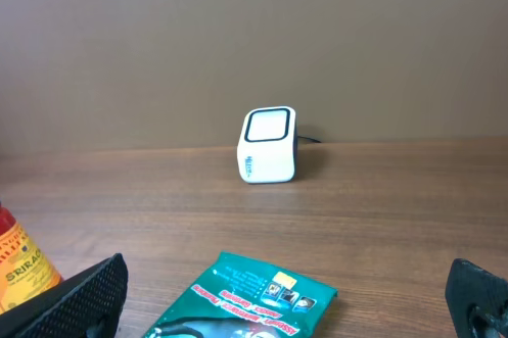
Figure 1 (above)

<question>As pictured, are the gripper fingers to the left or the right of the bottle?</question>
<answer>right</answer>
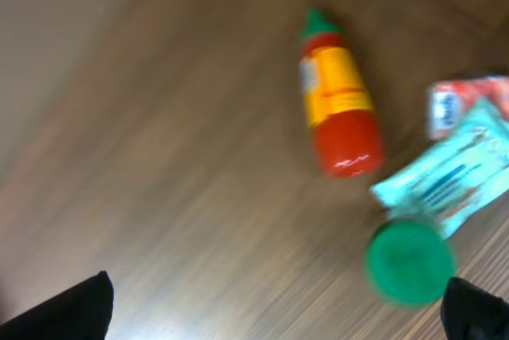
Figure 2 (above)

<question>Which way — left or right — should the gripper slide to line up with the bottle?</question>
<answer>right</answer>
